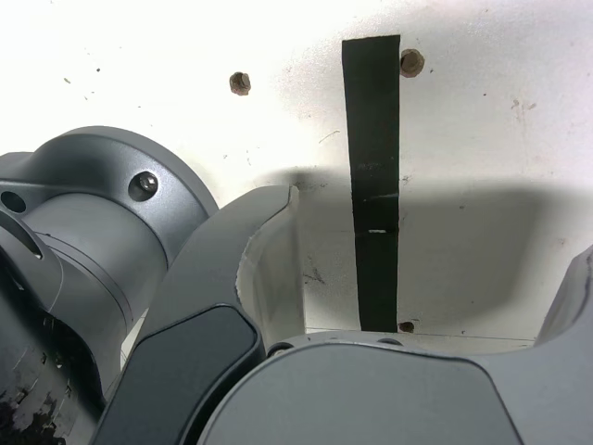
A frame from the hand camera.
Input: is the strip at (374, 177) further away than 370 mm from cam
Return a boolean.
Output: False
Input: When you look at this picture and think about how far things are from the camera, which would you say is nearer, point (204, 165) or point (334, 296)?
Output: Point (204, 165).
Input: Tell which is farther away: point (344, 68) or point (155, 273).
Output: Point (155, 273).
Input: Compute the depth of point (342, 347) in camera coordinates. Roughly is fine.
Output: 60 mm.
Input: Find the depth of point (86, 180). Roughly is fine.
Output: 156 mm.
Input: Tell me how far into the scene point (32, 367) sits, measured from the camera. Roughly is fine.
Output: 104 mm.
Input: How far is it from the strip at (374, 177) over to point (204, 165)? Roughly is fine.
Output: 76 mm.
